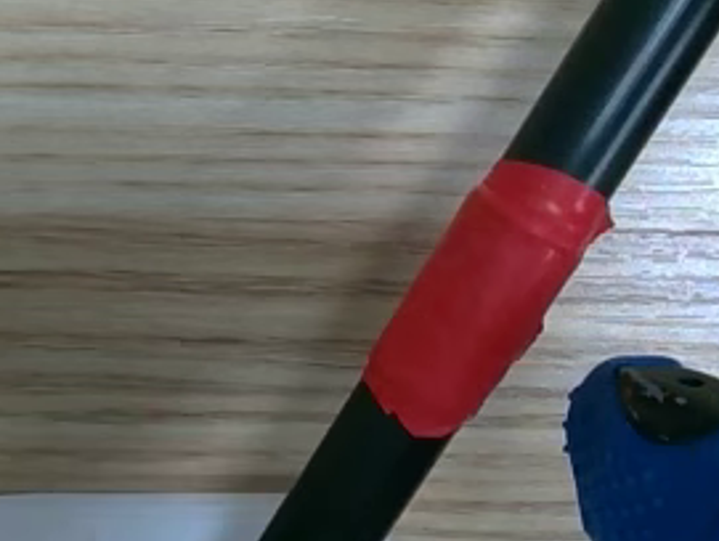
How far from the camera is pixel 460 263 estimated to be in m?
0.104

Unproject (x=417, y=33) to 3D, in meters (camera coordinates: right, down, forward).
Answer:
(0.007, -0.029, 0.130)

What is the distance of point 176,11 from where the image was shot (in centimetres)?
12.3

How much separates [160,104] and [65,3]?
0.052 ft

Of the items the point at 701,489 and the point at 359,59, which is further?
the point at 359,59

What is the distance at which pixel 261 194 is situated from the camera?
0.435 feet

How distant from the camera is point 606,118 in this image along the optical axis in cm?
10.1

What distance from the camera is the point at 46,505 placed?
0.129 metres

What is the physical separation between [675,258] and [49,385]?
0.088 m

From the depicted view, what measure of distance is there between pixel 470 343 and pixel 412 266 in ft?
0.127

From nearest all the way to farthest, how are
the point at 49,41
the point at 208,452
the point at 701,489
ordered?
the point at 701,489, the point at 49,41, the point at 208,452

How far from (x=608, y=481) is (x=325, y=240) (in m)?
0.048

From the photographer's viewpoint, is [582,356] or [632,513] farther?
[582,356]

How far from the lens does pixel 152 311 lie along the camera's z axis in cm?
13.5

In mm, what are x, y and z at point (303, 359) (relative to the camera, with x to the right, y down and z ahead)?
(-8, 12, 142)

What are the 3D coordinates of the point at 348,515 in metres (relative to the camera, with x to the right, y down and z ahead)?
(-0.001, 0.024, 0.102)

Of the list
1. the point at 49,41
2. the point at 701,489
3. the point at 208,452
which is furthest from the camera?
the point at 208,452

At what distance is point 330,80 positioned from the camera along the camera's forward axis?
129 mm

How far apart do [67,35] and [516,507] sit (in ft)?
0.308

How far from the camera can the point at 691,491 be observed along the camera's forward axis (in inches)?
3.91

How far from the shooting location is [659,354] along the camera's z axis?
0.154 m
